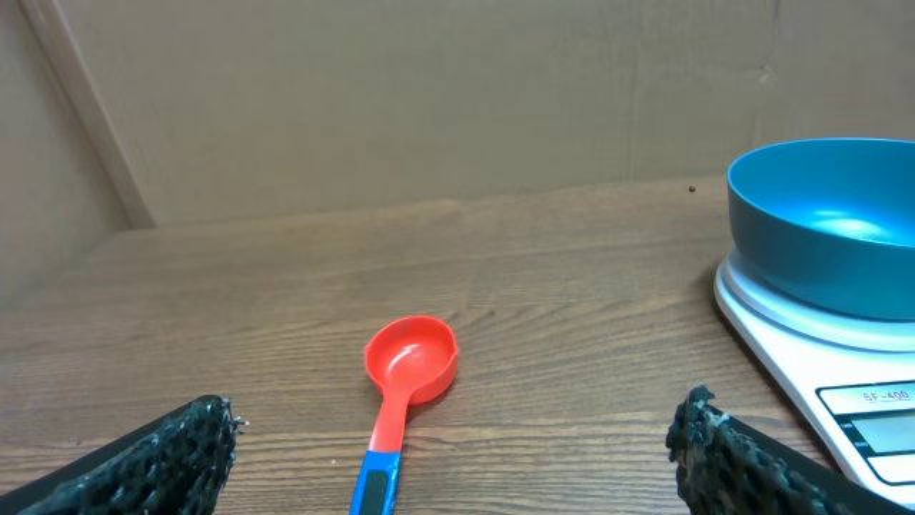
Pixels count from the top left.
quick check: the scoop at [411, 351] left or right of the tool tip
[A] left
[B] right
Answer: A
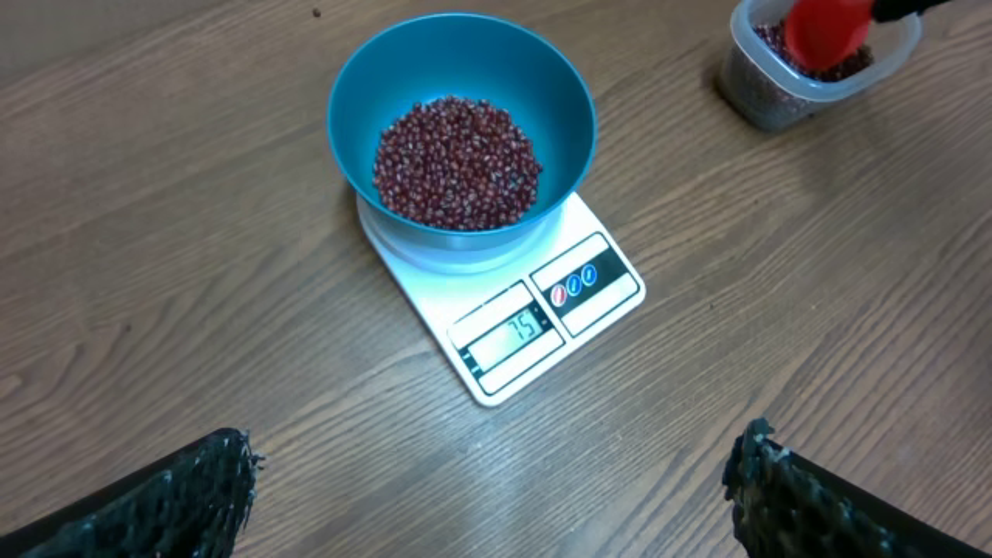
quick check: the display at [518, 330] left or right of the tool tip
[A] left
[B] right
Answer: B
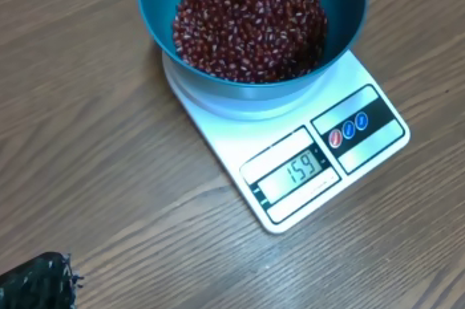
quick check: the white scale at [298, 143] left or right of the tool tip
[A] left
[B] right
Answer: B
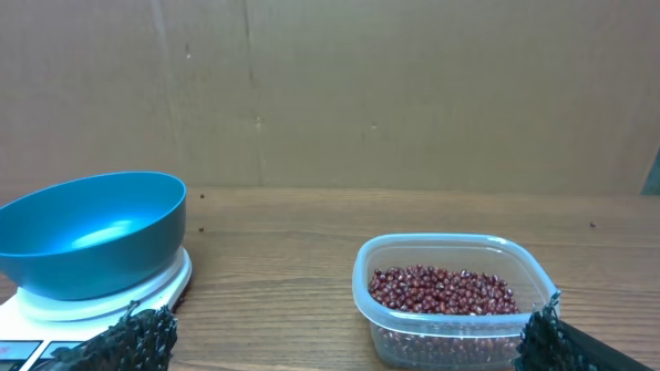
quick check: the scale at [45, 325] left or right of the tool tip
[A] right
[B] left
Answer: B
